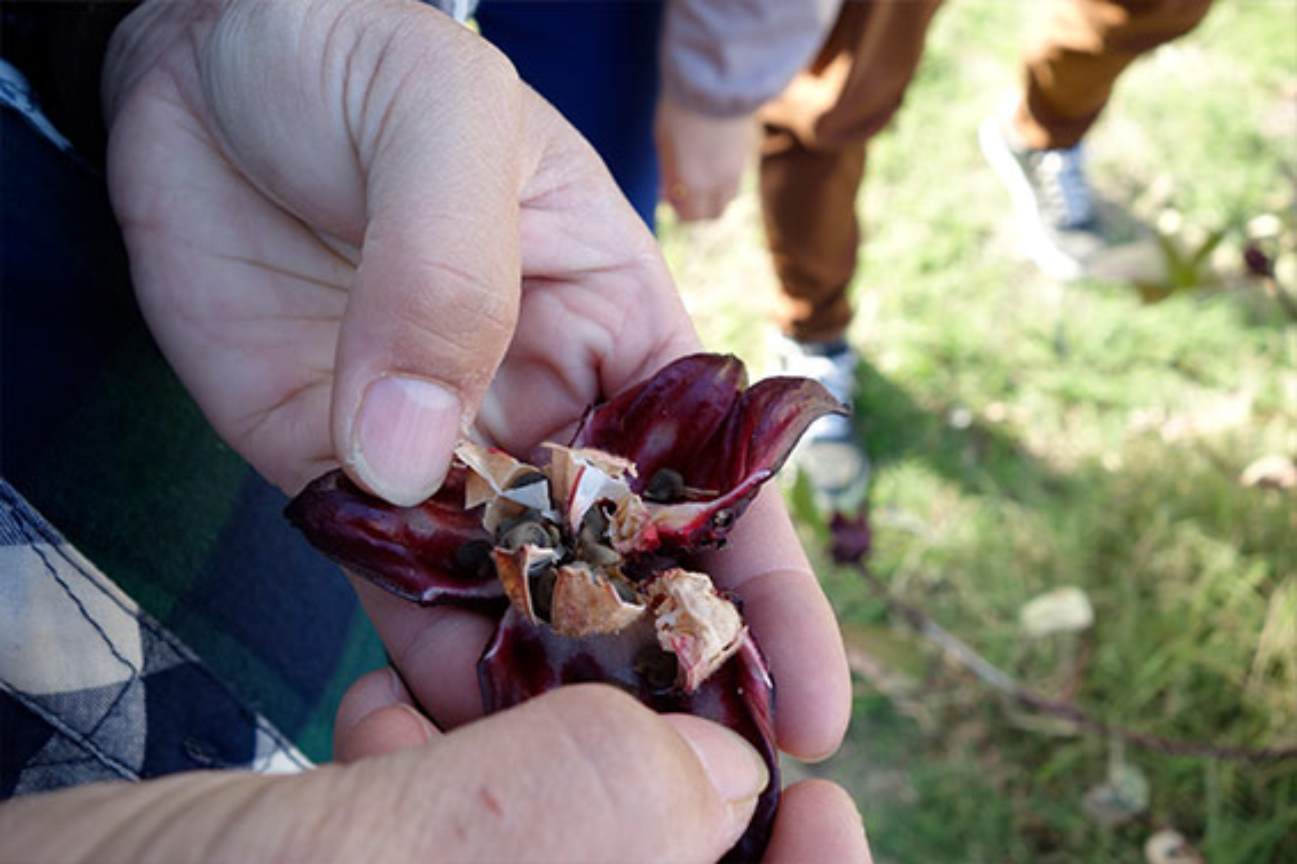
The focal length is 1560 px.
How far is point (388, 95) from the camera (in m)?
0.73
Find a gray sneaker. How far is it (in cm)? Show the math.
Position in the image: (832, 432)
Endpoints: (812, 342), (844, 509)
Apparent span = √((844 − 812)² + (509 − 342)²) = 170 px
Physical span ≈ 17.0 cm
Distance from the camera = focal length × physical span ÷ apparent span = 1560 × 17.0 ÷ 170 = 156.0 cm
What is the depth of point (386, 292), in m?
0.66
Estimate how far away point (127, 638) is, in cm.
72.5
